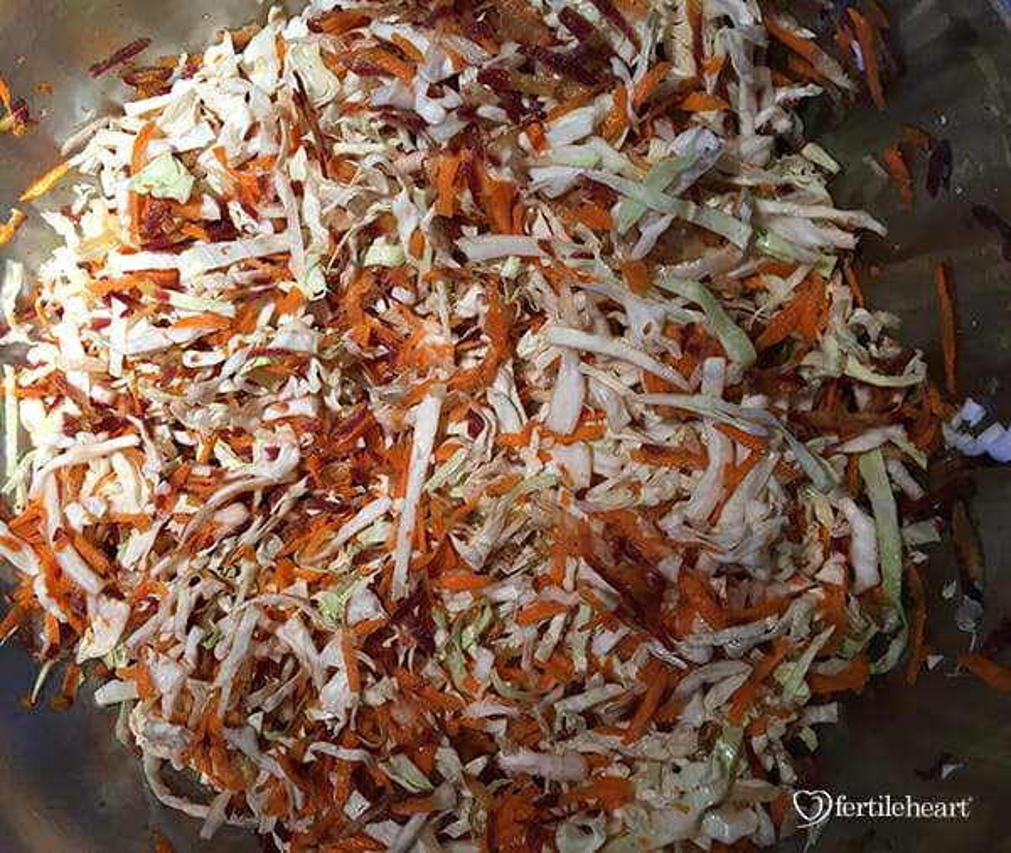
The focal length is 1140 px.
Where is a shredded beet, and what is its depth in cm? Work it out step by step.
Pixel: (120, 56)
Edge pixels: (91, 73), (149, 39)
Size in pixels = sqrt((149 - 91)^2 + (73 - 39)^2) = 67 px
Actual size ≈ 2.1 cm
Distance from the camera = focal length * actual size / size in pixels = 1140 * 2.1 / 67 = 35.7 cm
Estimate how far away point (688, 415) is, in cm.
29.7
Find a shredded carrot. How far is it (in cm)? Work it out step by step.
Pixel: (947, 326)
Edge pixels: (942, 263), (952, 395)
Size in pixels = sqrt((952 - 942)^2 + (395 - 263)^2) = 132 px
Actual size ≈ 3.4 cm
Distance from the camera = focal length * actual size / size in pixels = 1140 * 3.4 / 132 = 29.4 cm
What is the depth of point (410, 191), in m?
0.312
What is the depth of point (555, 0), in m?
0.304
